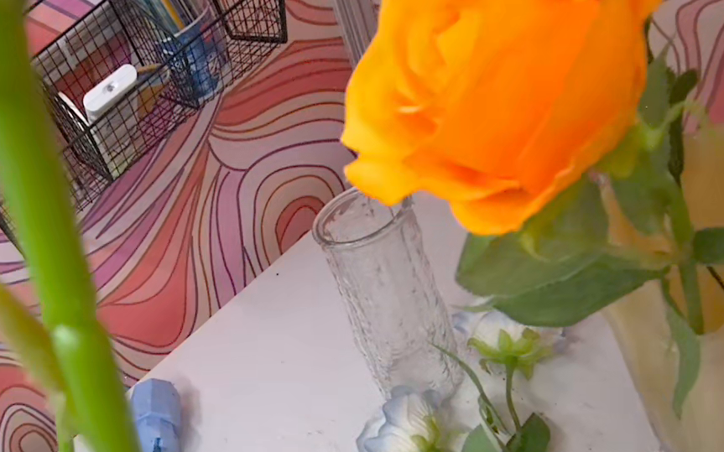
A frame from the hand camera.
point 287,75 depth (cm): 83.6
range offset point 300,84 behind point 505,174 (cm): 70.9
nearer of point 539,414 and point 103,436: point 103,436
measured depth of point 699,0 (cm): 63.4
